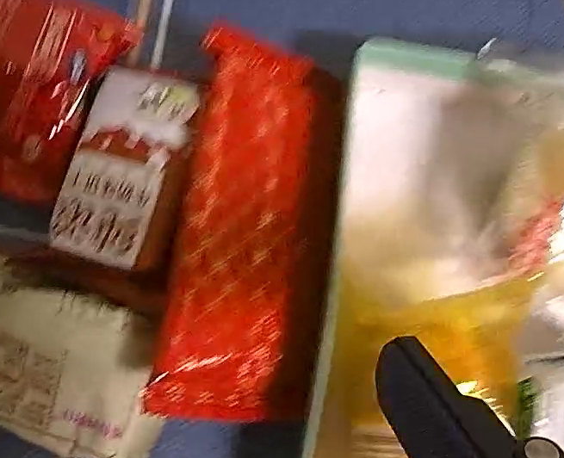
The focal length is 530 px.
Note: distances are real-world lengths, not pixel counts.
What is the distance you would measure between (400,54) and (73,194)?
117 millimetres

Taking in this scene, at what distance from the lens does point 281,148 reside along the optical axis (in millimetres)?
165

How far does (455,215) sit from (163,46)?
0.126 metres

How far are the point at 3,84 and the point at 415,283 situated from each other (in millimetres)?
152

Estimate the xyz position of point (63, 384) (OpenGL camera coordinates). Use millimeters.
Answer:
(-65, -49, -147)

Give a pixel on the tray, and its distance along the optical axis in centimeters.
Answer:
(388, 202), 18.4 centimeters

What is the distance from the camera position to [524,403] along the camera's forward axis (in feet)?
0.468

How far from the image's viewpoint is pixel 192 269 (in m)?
0.144

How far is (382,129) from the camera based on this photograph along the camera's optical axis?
0.619 feet

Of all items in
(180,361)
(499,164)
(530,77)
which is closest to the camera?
(180,361)

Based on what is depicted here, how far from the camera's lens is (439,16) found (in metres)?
0.206

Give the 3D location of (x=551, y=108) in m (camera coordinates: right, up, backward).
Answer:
(0.093, 0.038, -0.159)

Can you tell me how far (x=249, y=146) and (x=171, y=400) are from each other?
77mm

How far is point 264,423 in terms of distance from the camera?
0.551 ft

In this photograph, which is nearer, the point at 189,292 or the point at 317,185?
the point at 189,292

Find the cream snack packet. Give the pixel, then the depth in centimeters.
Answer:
(37, 365), 14.7 centimeters

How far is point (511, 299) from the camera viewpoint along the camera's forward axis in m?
0.149

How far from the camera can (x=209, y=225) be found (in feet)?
0.483

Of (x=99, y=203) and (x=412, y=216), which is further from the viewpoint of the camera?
(x=412, y=216)
